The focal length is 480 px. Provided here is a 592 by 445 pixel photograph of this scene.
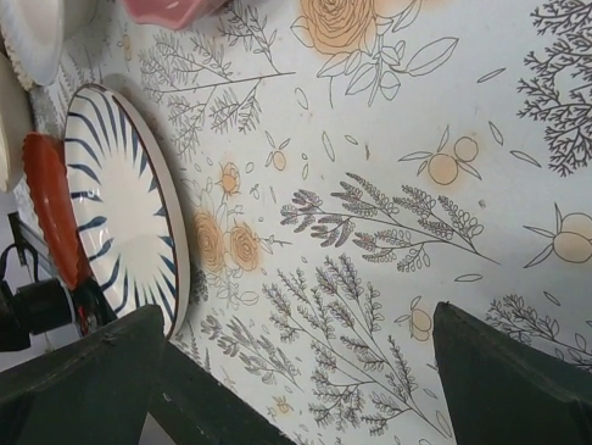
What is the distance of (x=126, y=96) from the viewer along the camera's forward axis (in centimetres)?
34.7

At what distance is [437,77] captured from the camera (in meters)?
0.157

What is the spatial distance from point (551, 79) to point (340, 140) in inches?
3.30

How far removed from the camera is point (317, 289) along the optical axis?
0.230m

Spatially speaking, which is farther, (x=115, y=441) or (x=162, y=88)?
(x=162, y=88)

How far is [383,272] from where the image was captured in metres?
0.194

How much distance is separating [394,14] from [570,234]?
92 mm

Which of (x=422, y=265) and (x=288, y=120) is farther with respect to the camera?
(x=288, y=120)

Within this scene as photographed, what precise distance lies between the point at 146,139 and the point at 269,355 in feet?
0.497

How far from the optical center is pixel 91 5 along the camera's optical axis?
0.334 metres

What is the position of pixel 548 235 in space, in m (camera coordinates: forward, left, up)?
(0.140, -0.075, -0.004)

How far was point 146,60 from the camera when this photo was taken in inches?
12.25

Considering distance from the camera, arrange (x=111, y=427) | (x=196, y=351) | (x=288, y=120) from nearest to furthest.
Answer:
(x=111, y=427), (x=288, y=120), (x=196, y=351)

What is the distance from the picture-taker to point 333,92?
7.65 inches

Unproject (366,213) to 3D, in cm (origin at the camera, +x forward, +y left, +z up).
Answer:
(19.5, -2.8, 0.3)

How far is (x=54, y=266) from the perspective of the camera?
65.4 cm

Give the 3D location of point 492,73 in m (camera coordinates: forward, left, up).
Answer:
(0.143, -0.058, 0.044)

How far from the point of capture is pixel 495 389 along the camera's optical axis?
3.87 inches

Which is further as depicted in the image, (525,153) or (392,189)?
(392,189)

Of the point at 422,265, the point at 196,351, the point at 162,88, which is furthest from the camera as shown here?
the point at 196,351

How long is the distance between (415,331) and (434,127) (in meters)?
0.079

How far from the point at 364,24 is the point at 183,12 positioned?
3.81 inches

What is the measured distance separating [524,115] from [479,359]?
73mm
